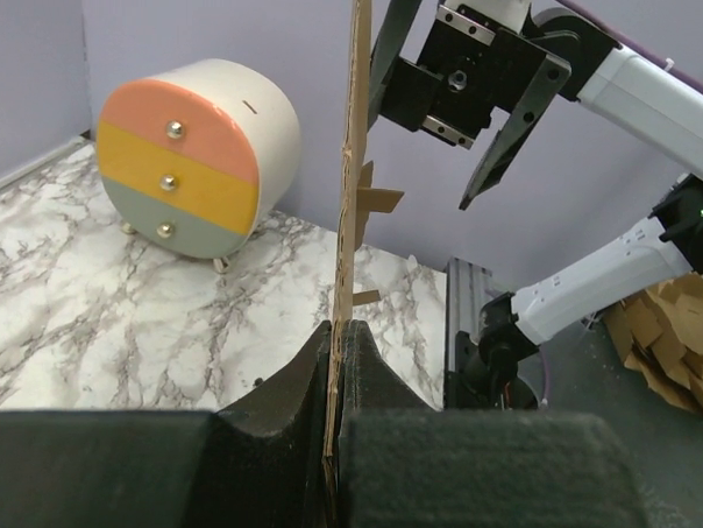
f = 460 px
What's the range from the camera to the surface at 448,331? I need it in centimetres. Roughly 74.7 centimetres from the viewpoint.
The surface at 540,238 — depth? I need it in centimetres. Approximately 84.9 centimetres.
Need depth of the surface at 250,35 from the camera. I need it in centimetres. 73.7 centimetres or so.
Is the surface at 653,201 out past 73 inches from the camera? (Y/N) N
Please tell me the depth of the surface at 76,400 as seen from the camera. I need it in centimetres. Its depth is about 48.3 centimetres.
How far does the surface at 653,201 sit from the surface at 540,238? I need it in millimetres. Looks like 193 millimetres.
